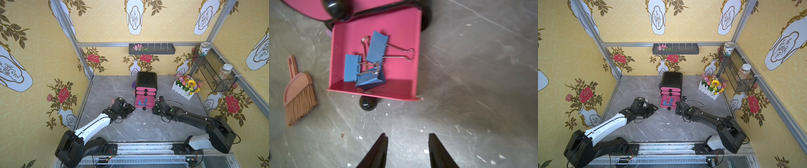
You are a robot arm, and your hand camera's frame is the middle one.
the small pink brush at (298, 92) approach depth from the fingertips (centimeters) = 15.6
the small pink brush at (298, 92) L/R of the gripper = left
